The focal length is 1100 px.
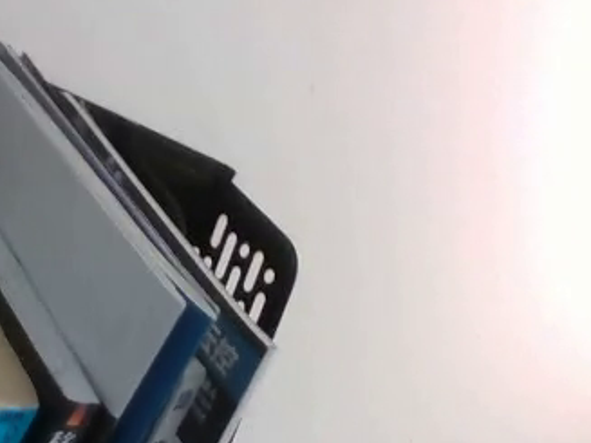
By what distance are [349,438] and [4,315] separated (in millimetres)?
509

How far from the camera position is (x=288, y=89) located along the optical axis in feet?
2.094

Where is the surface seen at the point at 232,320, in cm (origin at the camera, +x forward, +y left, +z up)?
(37.1, 2.1, -3.4)

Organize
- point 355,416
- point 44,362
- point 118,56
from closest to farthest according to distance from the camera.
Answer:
point 44,362 → point 118,56 → point 355,416

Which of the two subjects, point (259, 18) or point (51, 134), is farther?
point (259, 18)

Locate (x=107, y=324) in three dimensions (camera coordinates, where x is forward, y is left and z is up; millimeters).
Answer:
(369, 64, -35)

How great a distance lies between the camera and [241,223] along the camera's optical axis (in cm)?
60.9

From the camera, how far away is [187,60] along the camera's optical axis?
59.3 cm

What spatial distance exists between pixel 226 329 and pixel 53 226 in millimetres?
83

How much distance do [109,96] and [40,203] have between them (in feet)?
0.566

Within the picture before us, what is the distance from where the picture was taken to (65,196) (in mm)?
405

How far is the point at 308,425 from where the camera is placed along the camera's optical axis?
0.814 meters

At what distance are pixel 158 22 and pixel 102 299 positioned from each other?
23.7cm

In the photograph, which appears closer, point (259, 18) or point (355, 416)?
point (259, 18)

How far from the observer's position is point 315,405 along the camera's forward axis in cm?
80.6

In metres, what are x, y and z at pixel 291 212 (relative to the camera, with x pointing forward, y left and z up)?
(0.691, 0.002, 0.006)

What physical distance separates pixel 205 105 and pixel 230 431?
277mm

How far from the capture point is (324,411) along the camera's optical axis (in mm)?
816

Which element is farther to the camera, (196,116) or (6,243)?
(196,116)

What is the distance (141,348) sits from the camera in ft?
1.168

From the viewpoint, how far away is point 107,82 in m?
0.574

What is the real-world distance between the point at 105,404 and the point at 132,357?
20 mm

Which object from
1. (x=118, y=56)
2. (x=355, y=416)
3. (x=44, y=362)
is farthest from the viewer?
(x=355, y=416)
